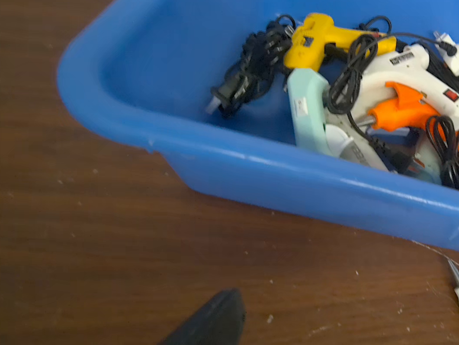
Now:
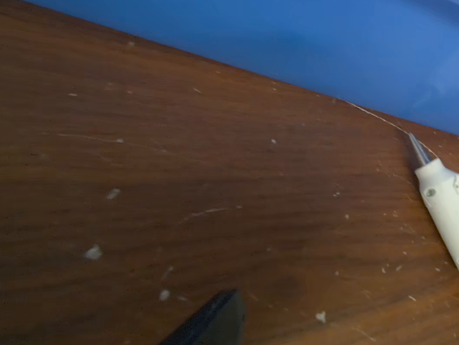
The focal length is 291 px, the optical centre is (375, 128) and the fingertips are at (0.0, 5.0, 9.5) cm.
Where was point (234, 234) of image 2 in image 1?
out of view
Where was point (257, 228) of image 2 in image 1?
[351, 340]
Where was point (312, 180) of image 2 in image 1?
[383, 301]
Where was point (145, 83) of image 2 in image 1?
[281, 239]
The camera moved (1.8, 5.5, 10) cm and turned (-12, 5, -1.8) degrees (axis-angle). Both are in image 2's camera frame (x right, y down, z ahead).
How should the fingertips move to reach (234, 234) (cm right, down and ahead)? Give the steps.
Same point in image 1: out of view, so can't triangulate
Estimated depth ≈ 14.9 cm
Right of the camera ≈ -7.2 cm
Down from the camera ≈ 5.0 cm
From the fingertips = (right, down, depth) − fingertips = (-7.2, 5.0, 14.9) − (0.0, 5.0, 9.5) = (-7.2, 0.0, 5.4) cm
Would closing now pinch that exact spot? no
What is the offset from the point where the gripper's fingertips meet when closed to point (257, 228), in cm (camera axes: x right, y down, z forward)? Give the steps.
Same point in image 1: (351, 340)
Lens distortion: small
Without the rotation = (351, 340) rotated by (12, -5, 1.8) degrees = (324, 259)
Disparity in x = 324 − 257 = 67 px
Pixels from centre = 324 − 375 = -51 px
Depth = (focal length × move right − pixels from centre × move ahead) ÷ disparity = (291 × 1.8 − (-51) × 10) ÷ 67 = (523.8 − (-510)) ÷ 67 = 1033.8 ÷ 67 = 15.4 cm
Right of the camera ≈ -6.2 cm
Down from the camera ≈ 4.9 cm
From the fingertips = (right, down, depth) − fingertips = (-6.2, 4.9, 15.4) − (0.0, 5.0, 9.5) = (-6.2, -0.1, 5.9) cm
Would closing now pinch that exact spot? no
